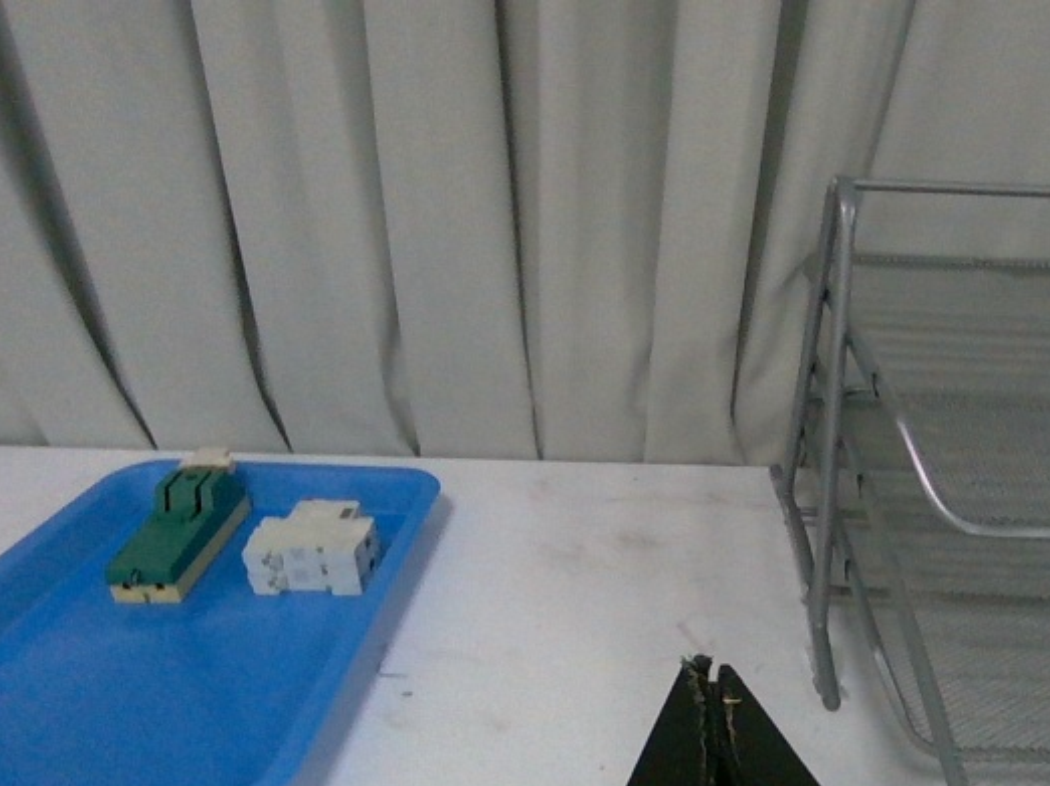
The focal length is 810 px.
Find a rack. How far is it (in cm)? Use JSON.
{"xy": [835, 445], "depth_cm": 44.4}
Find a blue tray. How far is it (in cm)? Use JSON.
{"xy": [101, 694], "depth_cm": 46.3}
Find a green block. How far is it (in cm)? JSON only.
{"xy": [178, 545], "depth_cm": 52.9}
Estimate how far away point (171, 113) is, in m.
0.56
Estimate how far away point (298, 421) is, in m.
0.68
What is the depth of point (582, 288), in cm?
62.0
